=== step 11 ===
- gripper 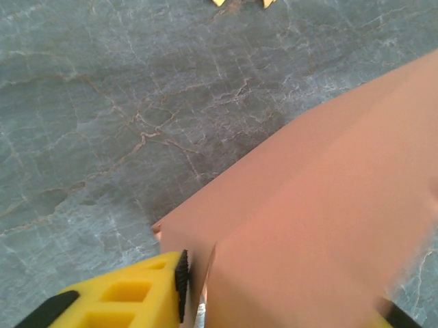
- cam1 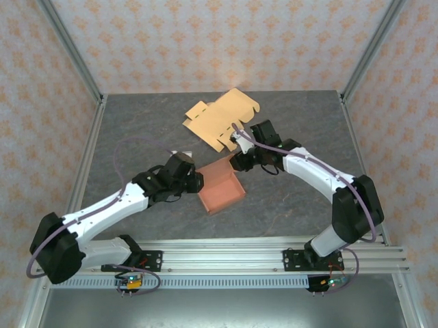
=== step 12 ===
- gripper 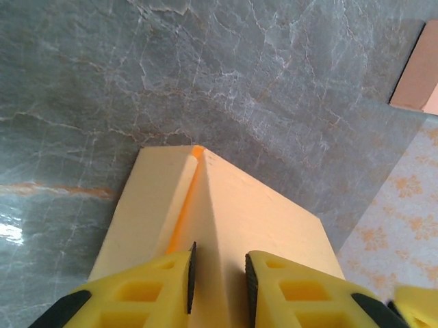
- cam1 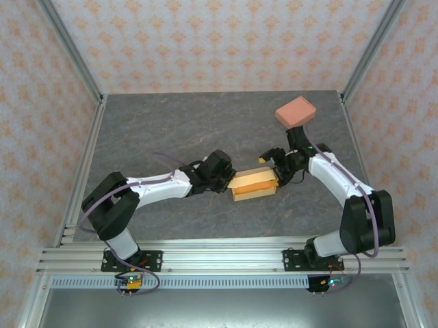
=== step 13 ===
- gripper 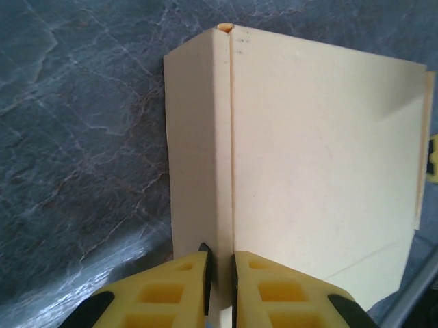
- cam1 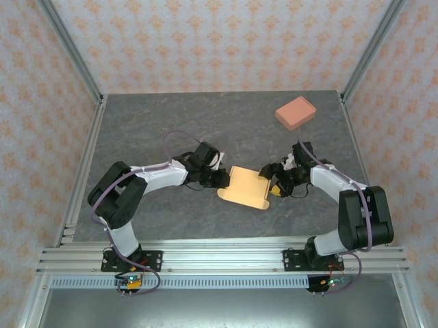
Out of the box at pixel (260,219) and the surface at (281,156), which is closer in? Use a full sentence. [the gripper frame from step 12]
For the box at pixel (260,219) versus the surface at (281,156), closer to the camera is the box at pixel (260,219).

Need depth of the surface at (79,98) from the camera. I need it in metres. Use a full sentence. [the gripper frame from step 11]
Seen from the camera, the surface at (79,98) lies at a depth of 0.195 m.

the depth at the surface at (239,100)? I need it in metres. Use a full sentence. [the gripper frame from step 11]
The surface at (239,100) sits 0.241 m from the camera.

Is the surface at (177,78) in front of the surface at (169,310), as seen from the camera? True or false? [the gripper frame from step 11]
False

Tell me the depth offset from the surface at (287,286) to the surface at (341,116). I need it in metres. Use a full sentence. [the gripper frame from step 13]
The distance from the camera to the surface at (341,116) exceeds that to the surface at (287,286) by 0.044 m.

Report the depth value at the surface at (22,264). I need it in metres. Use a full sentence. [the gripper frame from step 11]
The surface at (22,264) sits 0.172 m from the camera.

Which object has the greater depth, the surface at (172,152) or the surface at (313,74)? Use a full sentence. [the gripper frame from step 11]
As for the surface at (172,152) and the surface at (313,74), the farther away is the surface at (313,74).

